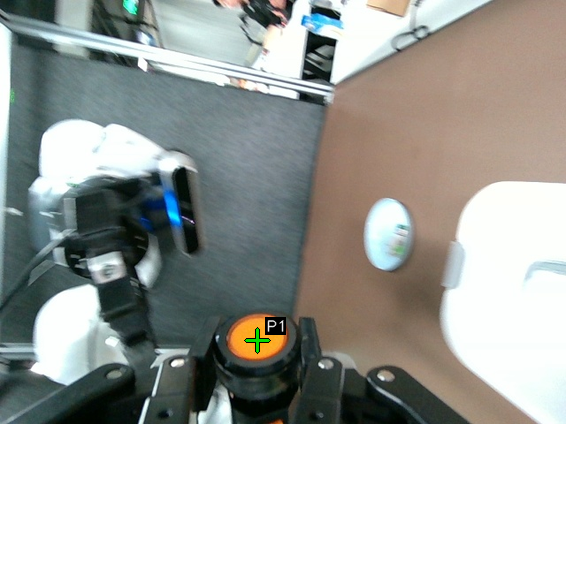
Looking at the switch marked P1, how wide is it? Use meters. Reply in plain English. The width across the switch marked P1 works out to 0.032 m.
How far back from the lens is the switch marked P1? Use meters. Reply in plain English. As far as I can tell, the switch marked P1 is 0.132 m from the camera.
